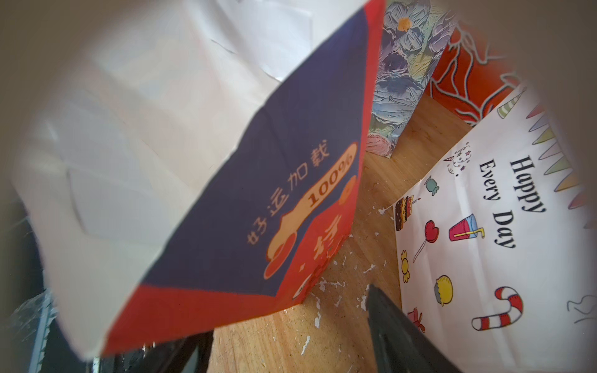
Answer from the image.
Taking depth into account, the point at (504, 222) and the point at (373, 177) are 24.4 centimetres apart.
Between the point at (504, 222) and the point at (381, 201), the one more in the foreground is the point at (504, 222).
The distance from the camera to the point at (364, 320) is 26.4 centimetres.
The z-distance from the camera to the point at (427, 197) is 27.2 centimetres.
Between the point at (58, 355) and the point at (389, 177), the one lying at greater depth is the point at (389, 177).
